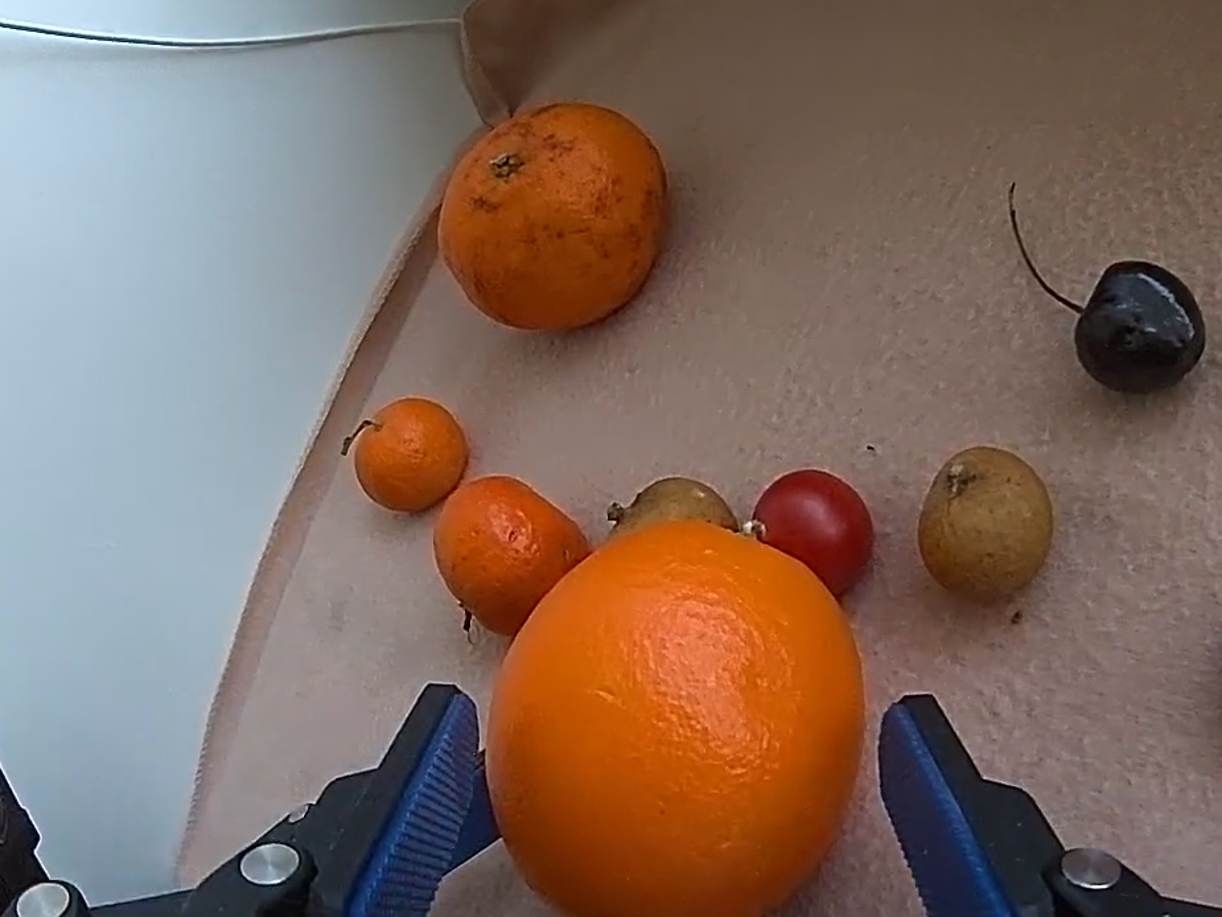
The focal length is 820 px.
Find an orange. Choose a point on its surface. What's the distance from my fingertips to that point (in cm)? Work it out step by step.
Where the fingertips would meet: pixel (676, 724), depth ≈ 12.9 cm
Orange: pixel (674, 716), depth ≈ 11.0 cm
Forward = object depth − fingertip depth = 11.0 − 12.9 = -1.9 cm
Right of the fingertips ≈ 0.0 cm
Down from the fingertips ≈ -0.7 cm
Total distance = √(forward² + right² + down²) = √((-1.9)² + 0.0² + (-0.7)²) = 2.0 cm
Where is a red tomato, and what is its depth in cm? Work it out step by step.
Position in the image: (806, 514)
Opposite edges: (771, 485), (868, 560)
Size in the image = √((868 − 771)² + (560 − 485)²) = 123 px
True size ≈ 2.4 cm
Distance = focal length × true size / size in the image = 820 × 2.4 / 123 = 16.0 cm
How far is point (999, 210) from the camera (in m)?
0.167
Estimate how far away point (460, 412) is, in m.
0.269
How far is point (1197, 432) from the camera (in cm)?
12.6
